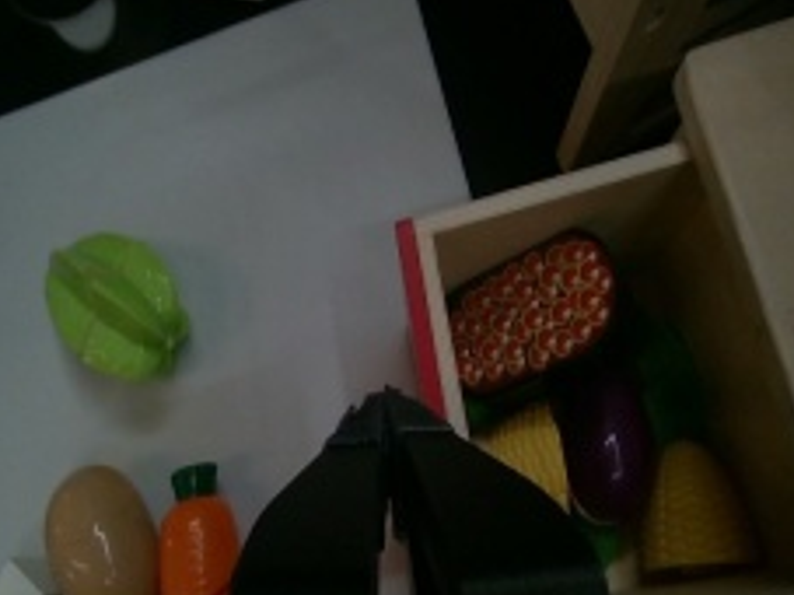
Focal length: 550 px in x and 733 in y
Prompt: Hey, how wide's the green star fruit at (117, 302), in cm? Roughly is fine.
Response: roughly 6 centimeters

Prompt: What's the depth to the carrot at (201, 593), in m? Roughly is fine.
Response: Somewhere near 0.23 meters.

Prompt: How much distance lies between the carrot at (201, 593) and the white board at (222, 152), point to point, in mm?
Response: They're about 176 millimeters apart.

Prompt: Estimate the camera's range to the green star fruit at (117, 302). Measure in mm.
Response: About 245 millimeters.

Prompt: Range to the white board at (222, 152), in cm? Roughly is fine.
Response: 30 centimeters, roughly.

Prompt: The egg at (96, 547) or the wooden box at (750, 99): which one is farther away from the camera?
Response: The egg is deeper.

